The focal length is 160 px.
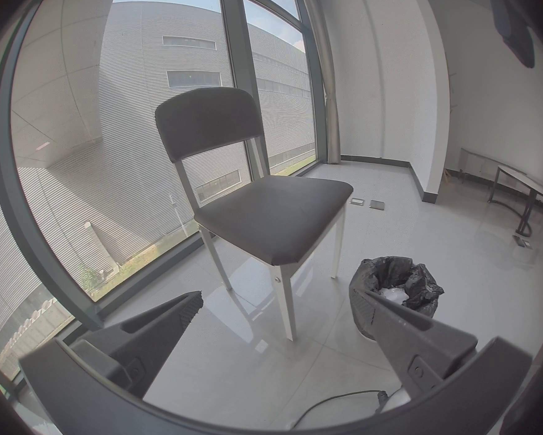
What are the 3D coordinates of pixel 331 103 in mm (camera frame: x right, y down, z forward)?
(874, -1630, 1922)

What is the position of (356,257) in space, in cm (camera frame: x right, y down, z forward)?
(43.8, 20.7, 76.3)

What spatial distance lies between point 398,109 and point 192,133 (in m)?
2.676

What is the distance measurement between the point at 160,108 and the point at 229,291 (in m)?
0.743

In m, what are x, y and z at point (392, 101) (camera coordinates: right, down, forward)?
(1.714, -1.624, 1.603)

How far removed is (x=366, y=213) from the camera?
42.83 inches

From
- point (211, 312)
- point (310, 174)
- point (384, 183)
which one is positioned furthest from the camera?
point (310, 174)

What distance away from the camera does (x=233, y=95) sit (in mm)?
476

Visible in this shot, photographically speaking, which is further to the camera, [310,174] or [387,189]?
[310,174]

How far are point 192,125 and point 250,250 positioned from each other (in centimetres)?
38.5

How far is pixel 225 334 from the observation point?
1.716ft

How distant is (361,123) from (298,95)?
108.6 cm

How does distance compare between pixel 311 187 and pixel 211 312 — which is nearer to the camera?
pixel 311 187

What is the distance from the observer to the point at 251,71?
36.00 inches

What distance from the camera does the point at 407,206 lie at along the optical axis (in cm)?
107.1

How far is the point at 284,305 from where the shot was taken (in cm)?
36.1

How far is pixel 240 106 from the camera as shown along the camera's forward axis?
505 millimetres

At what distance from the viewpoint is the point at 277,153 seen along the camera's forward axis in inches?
63.59

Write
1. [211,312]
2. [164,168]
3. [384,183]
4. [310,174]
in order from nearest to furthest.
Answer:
[211,312] → [164,168] → [384,183] → [310,174]

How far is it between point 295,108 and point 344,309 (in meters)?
2.057

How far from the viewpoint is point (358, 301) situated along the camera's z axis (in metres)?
0.082

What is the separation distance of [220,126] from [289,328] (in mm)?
664
